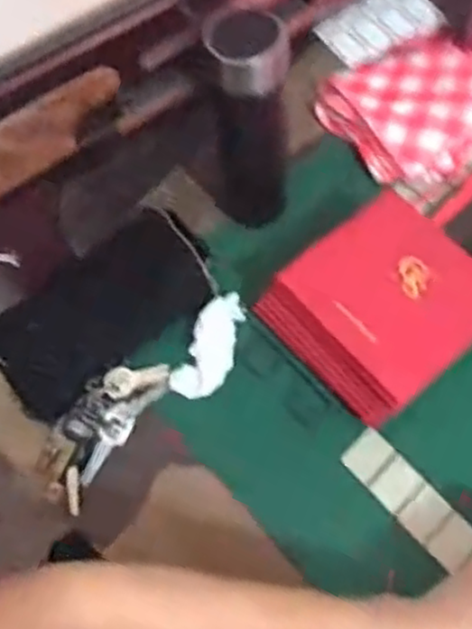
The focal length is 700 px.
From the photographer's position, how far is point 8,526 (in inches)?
41.42

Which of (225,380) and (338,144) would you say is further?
(338,144)

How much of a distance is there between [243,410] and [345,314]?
132mm

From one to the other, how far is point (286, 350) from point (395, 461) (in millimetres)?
131

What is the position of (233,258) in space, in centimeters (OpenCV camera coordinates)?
(-0.2, -5.5, 67.5)

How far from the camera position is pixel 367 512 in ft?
1.85

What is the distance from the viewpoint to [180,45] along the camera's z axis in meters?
0.51

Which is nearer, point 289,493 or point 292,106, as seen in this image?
point 289,493

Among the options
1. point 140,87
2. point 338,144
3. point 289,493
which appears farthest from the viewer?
point 338,144

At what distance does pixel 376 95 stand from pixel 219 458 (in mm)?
383

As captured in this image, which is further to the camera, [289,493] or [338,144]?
[338,144]

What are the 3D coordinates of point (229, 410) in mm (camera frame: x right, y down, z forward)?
(-5, 85, 630)

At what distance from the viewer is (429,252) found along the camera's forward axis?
574mm

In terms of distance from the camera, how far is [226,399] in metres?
0.63

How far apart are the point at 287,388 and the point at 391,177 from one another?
231 mm

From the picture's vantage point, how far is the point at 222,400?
24.96 inches

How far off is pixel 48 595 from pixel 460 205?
1.587ft

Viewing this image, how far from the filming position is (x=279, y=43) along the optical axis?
1.624 ft

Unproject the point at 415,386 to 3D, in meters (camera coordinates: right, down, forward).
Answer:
(0.141, 0.056, 0.551)

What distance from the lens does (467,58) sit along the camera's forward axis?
68.4 cm

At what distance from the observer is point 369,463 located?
0.58m

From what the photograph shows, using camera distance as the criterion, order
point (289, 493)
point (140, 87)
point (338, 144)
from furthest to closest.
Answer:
1. point (338, 144)
2. point (289, 493)
3. point (140, 87)

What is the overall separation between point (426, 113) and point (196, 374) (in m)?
0.33
